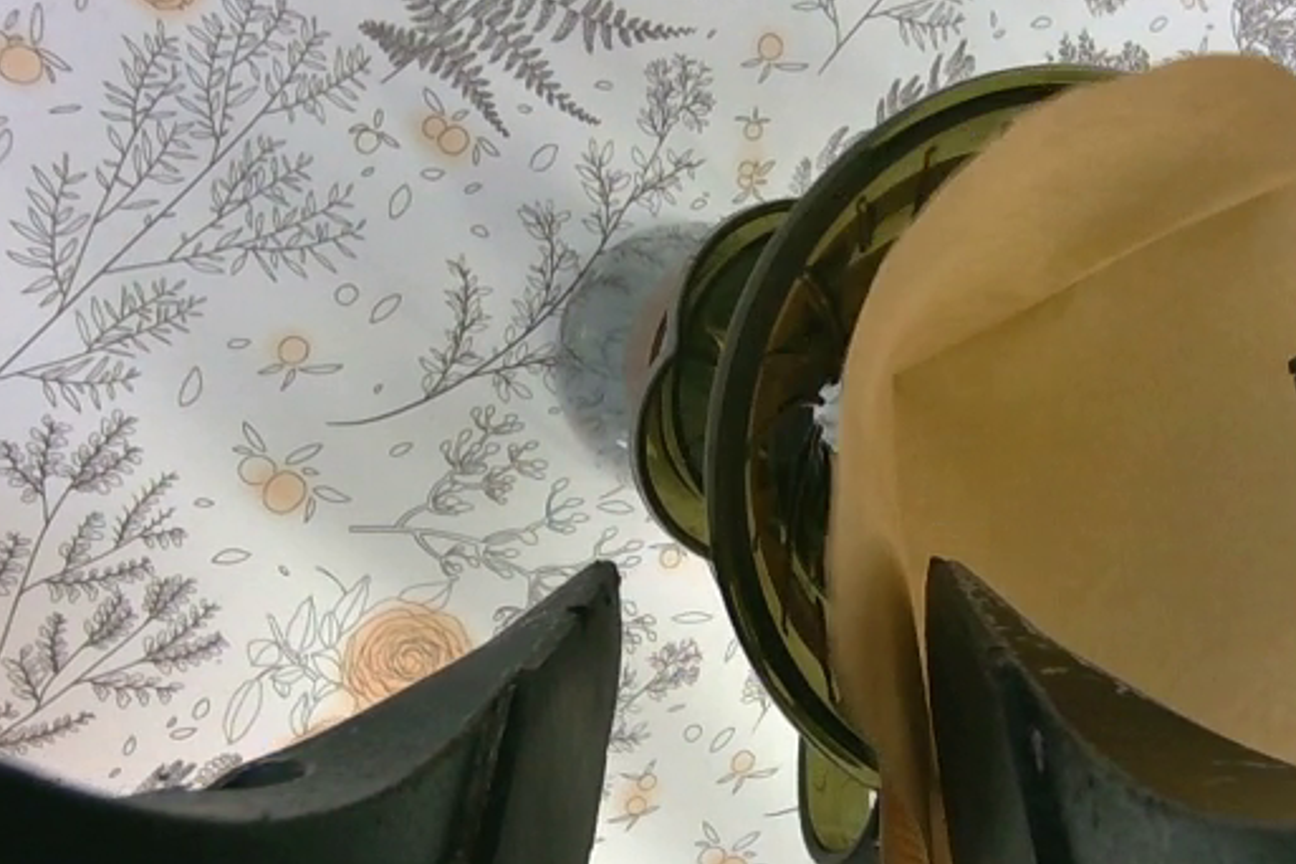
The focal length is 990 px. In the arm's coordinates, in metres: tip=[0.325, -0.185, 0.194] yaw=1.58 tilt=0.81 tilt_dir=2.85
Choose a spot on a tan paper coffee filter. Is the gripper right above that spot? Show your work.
Tan paper coffee filter: at (1080, 423)
Where the gripper would land: (769, 588)
Gap right in the picture ≈ 0.043 m
Gap up in the picture ≈ 0.025 m
Picture right, in the arm's axes = (cos(yaw), sin(yaw)) = (cos(1.58), sin(1.58)) = (-0.009, 1.000)
Picture up, in the arm's axes = (-sin(yaw), cos(yaw)) = (-1.000, -0.009)
Move = gap right × picture right + gap up × picture up = 0.043 × (-0.009, 1.000) + 0.025 × (-1.000, -0.009) = (-0.025, 0.043) m
New position = tip + move = (0.325, -0.185) + (-0.025, 0.043) = (0.300, -0.142) m
Length of the move = √((-0.025)² + 0.043²) = 0.050 m
Lined up (within 0.02 m)? 0.050 ≥ 0.02, so no
